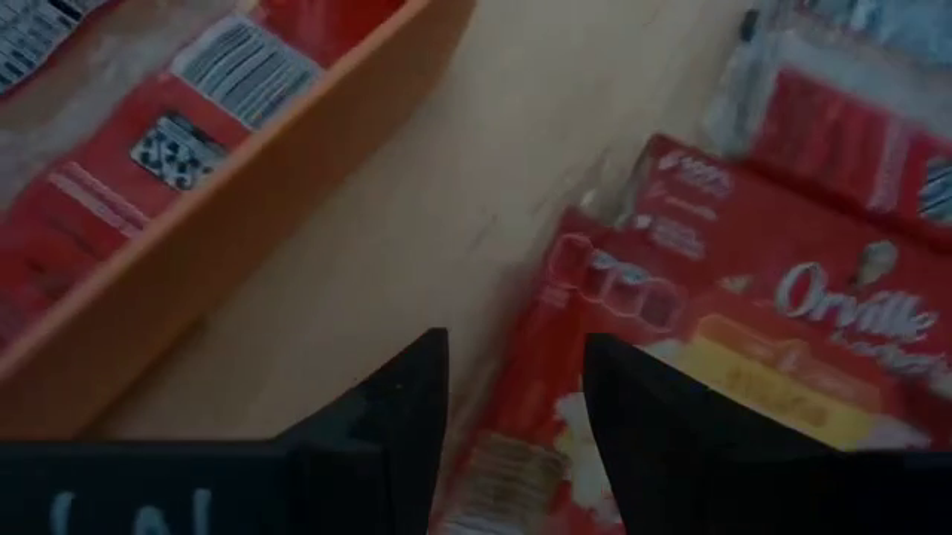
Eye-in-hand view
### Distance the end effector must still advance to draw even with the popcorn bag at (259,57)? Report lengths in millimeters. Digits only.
61

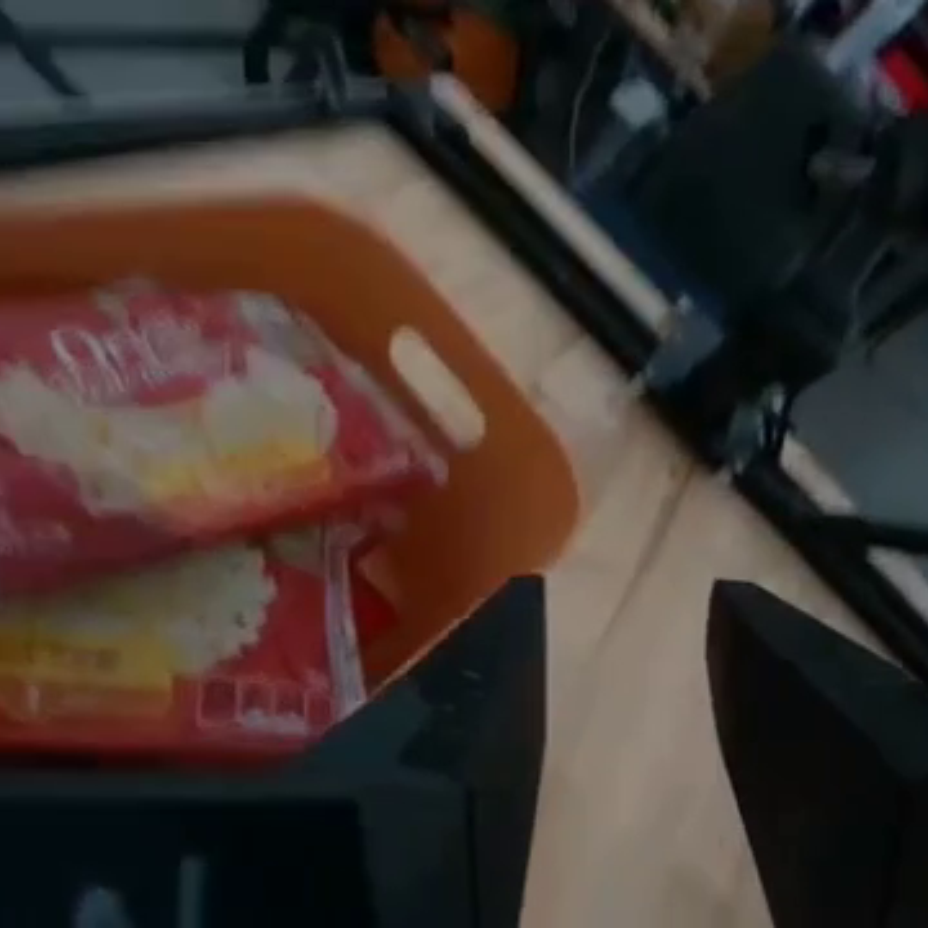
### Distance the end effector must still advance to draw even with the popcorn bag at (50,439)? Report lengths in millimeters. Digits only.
111

